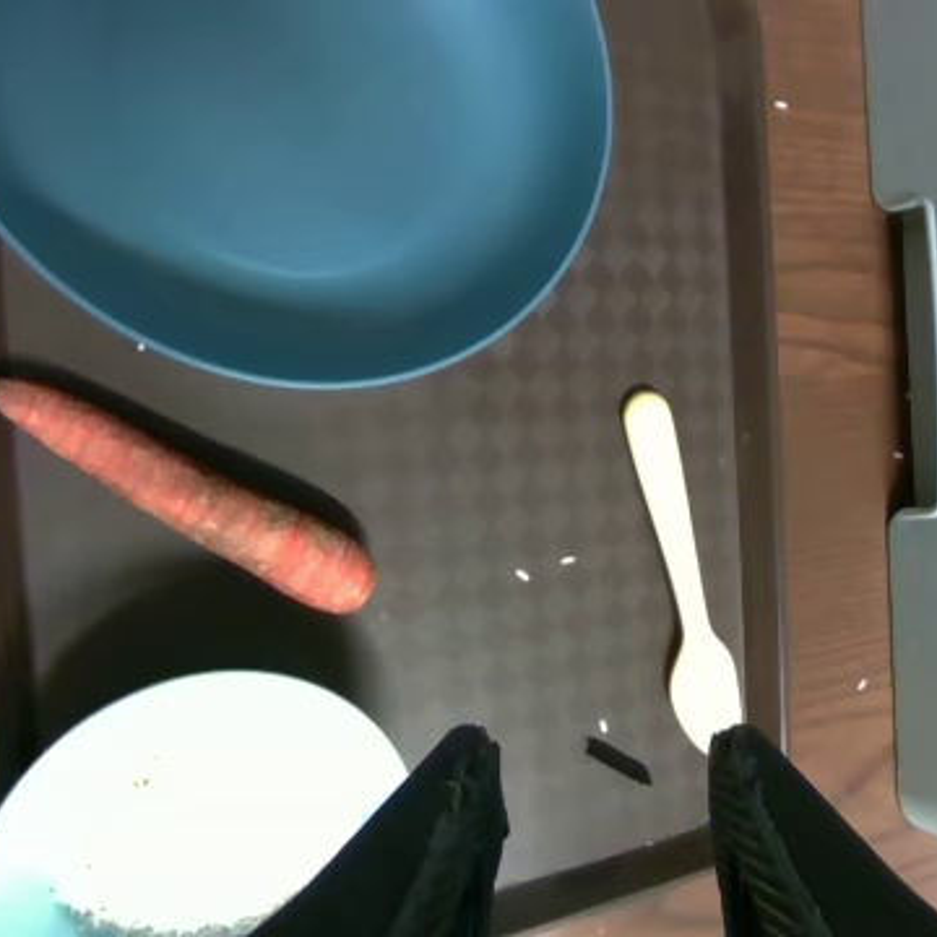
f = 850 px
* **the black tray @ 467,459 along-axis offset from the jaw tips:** 22.2 centimeters
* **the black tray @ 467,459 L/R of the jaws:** Left
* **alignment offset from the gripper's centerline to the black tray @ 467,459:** Left: 4.9 centimeters, down: 6.7 centimeters
